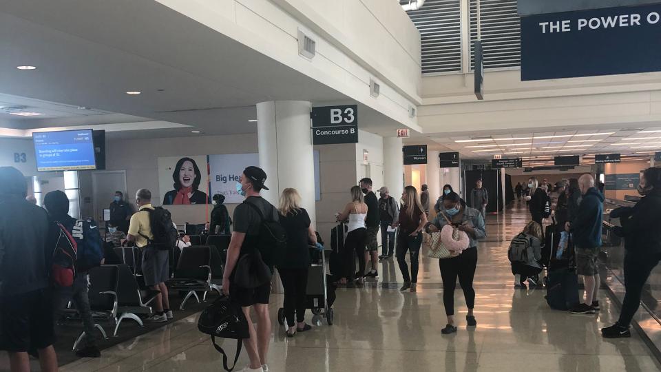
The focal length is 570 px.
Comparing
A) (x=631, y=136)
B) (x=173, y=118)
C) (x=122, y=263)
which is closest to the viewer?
(x=122, y=263)

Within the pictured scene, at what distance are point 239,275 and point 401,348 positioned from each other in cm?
214

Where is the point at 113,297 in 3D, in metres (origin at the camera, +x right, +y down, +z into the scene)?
(-2.51, 1.30, 6.62)

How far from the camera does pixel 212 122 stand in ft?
39.8

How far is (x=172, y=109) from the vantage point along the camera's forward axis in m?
10.2

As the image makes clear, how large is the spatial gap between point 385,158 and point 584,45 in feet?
36.9

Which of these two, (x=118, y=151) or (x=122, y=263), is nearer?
(x=122, y=263)

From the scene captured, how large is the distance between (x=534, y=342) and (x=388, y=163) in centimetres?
1110

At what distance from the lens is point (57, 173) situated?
16.3 metres

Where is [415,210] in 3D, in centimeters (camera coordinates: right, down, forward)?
(131, 38, 877)

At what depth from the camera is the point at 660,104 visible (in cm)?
1466

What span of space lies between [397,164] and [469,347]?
37.2 feet

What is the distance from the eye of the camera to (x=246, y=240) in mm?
4762

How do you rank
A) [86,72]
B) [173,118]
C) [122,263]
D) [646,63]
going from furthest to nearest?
[173,118]
[122,263]
[86,72]
[646,63]

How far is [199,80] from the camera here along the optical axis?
738 centimetres

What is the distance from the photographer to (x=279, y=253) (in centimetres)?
498

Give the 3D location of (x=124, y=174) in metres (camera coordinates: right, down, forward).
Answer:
(-5.73, -0.32, 15.87)

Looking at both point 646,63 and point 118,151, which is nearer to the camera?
point 646,63

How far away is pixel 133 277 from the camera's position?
7.10 meters

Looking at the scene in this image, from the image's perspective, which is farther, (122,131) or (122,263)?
(122,131)

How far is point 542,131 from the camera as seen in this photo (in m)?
17.7

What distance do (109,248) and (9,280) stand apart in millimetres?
4032

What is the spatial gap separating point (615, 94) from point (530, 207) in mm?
4190
